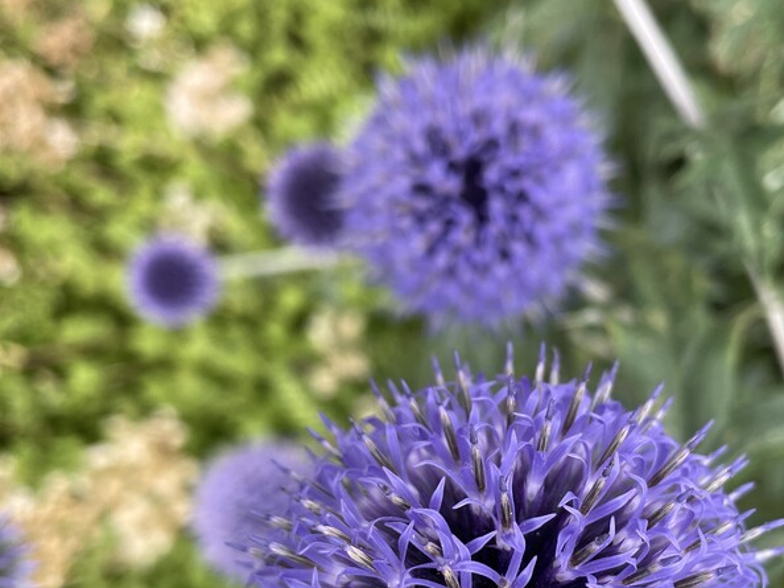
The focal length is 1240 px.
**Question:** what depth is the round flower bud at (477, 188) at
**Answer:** That's 15.9 cm.

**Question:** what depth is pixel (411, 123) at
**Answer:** That's 16.1 cm.

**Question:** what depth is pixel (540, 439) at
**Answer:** That's 11.4 cm.

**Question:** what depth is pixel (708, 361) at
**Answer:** That's 15.0 cm.

